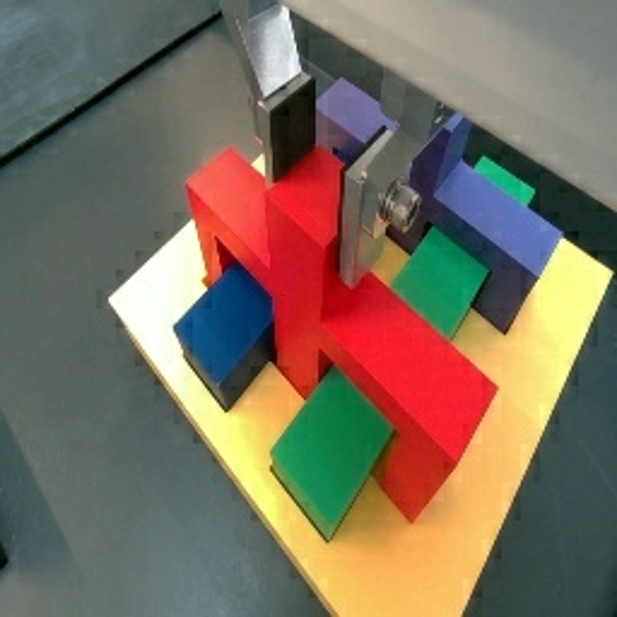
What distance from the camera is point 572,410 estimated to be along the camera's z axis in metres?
0.259

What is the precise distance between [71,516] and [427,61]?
0.893 feet

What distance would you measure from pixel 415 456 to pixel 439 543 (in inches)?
2.19

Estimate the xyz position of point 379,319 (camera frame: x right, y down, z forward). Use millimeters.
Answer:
(32, 3, 153)

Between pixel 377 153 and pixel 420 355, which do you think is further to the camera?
pixel 420 355

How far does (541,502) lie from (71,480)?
303 millimetres

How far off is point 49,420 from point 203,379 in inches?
5.44

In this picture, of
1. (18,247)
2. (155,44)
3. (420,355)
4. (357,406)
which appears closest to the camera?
(420,355)

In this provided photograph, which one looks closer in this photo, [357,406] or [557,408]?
[357,406]

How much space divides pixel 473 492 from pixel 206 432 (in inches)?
5.48

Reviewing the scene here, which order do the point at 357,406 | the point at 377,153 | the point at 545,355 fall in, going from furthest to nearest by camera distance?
the point at 545,355 → the point at 357,406 → the point at 377,153

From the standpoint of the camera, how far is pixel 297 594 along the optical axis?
8.56 inches

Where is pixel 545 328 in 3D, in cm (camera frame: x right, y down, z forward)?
(14.7, 0.9, 22.4)

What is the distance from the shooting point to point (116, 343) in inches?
11.22

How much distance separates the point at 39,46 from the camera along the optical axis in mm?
372

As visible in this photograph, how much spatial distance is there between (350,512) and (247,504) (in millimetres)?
82

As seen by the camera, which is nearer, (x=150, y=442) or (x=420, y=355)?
(x=420, y=355)

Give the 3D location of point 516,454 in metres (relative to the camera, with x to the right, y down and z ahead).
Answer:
(0.112, 0.057, 0.194)

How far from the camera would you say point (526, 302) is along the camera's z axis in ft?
0.760

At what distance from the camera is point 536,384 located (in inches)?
8.26

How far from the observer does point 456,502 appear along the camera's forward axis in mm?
185

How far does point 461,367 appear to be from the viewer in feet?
0.471

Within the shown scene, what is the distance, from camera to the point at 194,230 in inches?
10.17
